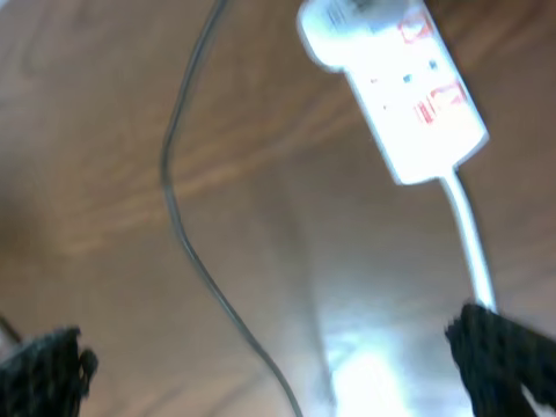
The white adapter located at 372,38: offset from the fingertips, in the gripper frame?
3.4 inches to the right, 2.7 inches up, 8.8 inches forward
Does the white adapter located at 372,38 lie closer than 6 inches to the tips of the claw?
No
